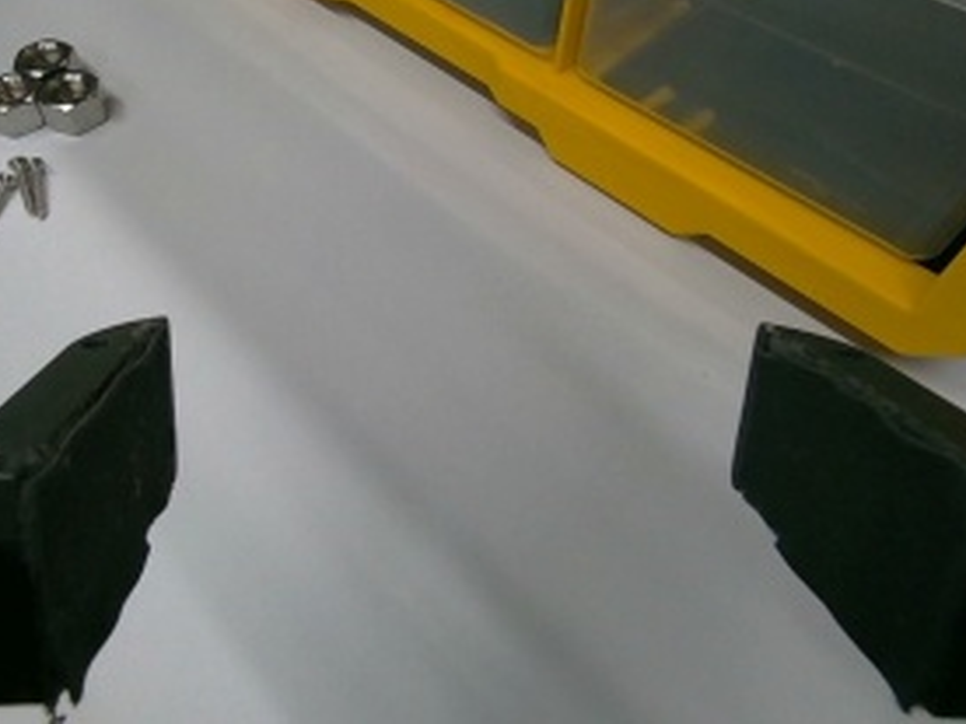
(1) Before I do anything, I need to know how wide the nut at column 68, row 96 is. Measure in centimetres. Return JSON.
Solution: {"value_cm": 2.1}
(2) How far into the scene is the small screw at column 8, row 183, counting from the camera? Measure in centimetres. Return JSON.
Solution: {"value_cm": 25.4}
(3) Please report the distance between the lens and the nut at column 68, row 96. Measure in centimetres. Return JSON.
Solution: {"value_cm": 26.2}
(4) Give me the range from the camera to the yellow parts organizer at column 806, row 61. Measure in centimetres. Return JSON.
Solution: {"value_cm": 18.7}
